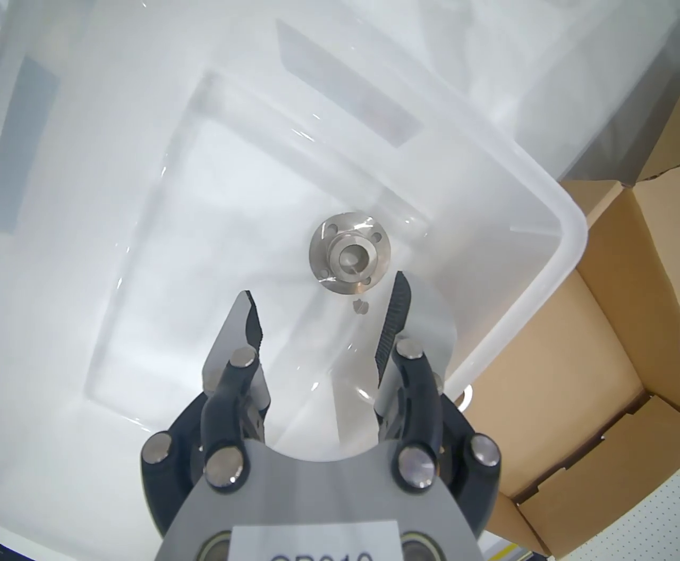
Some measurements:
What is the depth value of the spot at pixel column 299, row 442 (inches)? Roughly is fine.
10 inches
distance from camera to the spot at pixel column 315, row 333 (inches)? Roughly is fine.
8 inches
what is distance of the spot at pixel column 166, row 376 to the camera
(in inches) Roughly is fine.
8 inches
